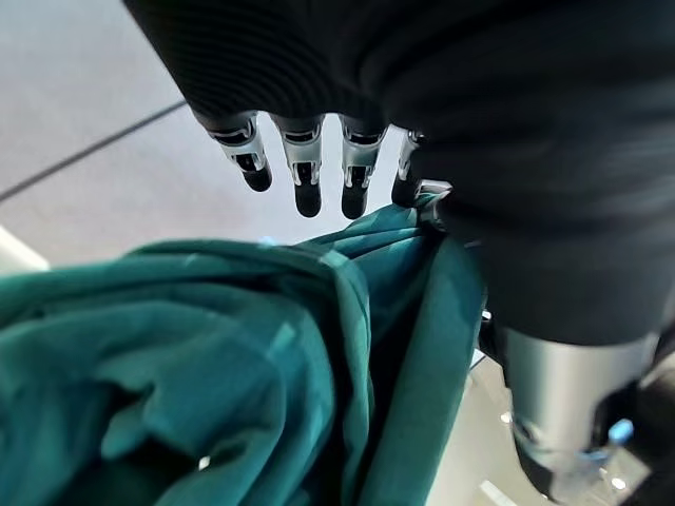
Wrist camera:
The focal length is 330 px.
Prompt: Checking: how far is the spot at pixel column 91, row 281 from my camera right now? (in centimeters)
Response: Around 9.0 centimeters

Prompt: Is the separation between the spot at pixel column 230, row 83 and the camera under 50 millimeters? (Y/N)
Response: N

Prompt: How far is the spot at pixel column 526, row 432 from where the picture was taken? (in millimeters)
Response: Around 88 millimeters

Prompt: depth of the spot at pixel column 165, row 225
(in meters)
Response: Around 0.448 meters

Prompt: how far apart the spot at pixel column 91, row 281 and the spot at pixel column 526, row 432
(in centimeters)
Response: Around 12.4 centimeters

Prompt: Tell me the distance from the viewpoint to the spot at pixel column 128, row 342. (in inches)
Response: Around 3.5 inches

